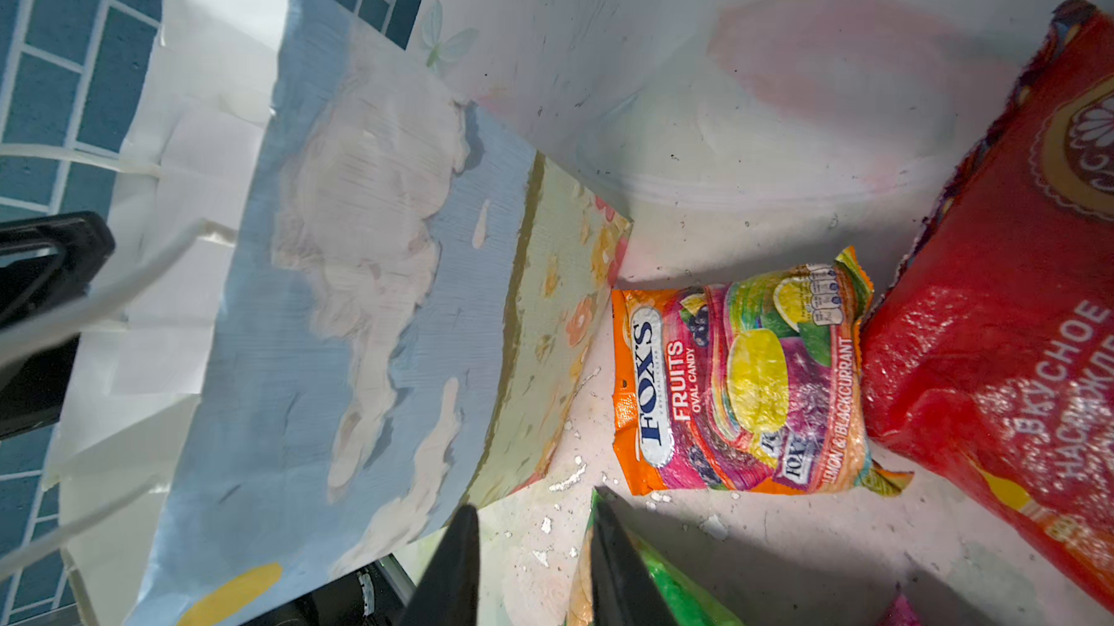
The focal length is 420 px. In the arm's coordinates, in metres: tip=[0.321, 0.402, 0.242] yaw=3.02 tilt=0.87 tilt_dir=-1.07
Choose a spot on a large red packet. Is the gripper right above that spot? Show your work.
Large red packet: at (987, 336)
Spot straight below the gripper: (706, 434)
Offset right in the image ≈ 0.115 m
Offset up in the image ≈ 0.046 m
Image right, in the arm's axes = (cos(yaw), sin(yaw)) = (cos(3.02), sin(3.02)) = (-0.993, 0.121)
Image up, in the arm's axes = (-sin(yaw), cos(yaw)) = (-0.121, -0.993)
Move = offset right × image right + offset up × image up = 0.115 × (-0.993, 0.121) + 0.046 × (-0.121, -0.993) = (-0.120, -0.032) m
Target = tip + move = (0.321, 0.402) + (-0.120, -0.032) = (0.201, 0.370) m
Distance to move = √((-0.120)² + (-0.032)²) = 0.124 m
Lined up (within 0.02 m)? 0.124 ≥ 0.02, so no
